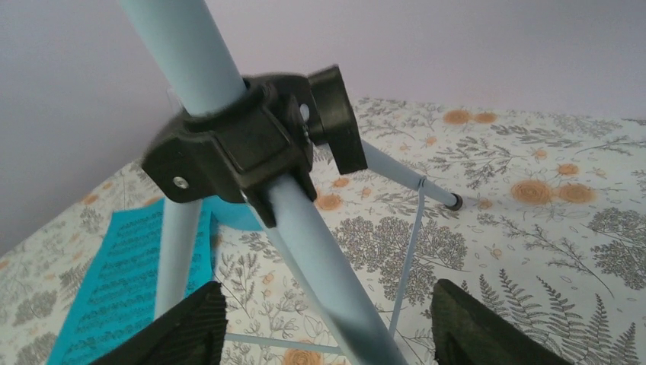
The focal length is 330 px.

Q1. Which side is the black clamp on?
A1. left

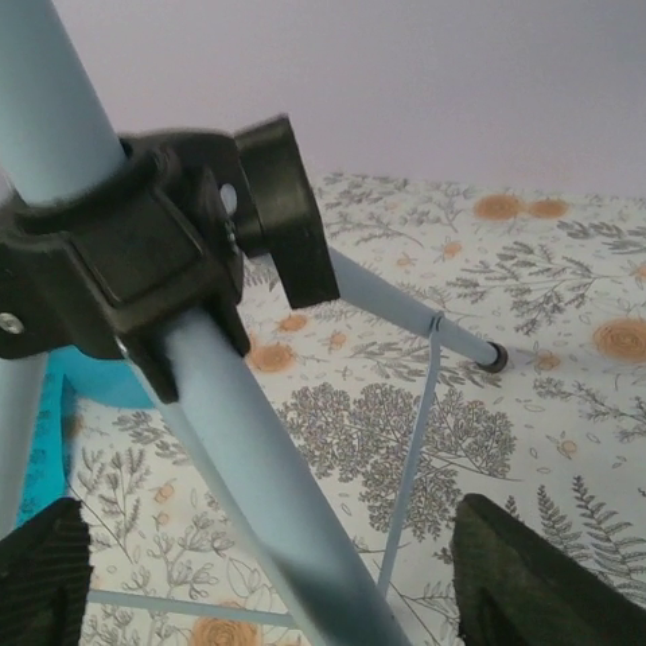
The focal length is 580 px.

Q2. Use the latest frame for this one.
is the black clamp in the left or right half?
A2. left

